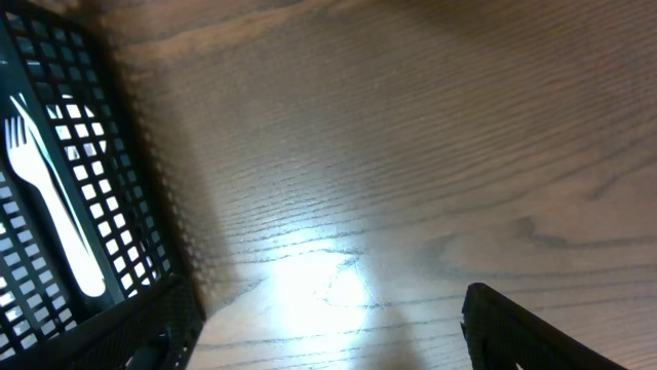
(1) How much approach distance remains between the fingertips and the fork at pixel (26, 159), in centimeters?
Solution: 17.0cm.
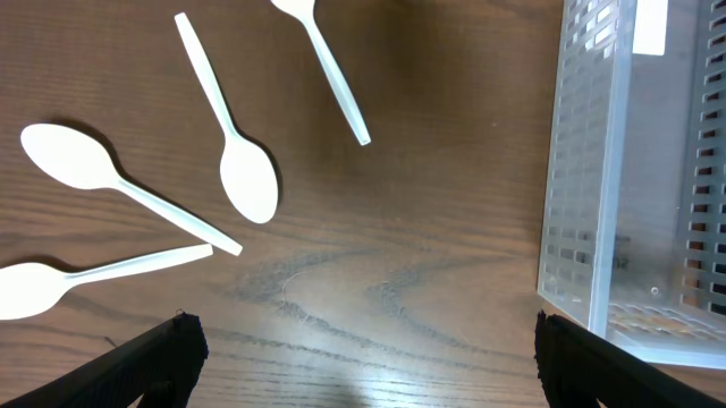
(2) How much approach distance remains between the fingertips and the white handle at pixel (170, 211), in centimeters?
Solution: 17.2cm.
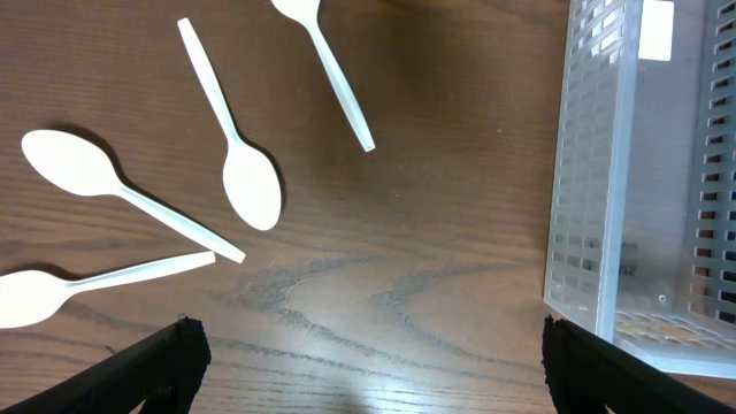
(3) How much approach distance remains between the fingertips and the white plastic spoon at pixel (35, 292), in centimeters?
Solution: 14.3cm.
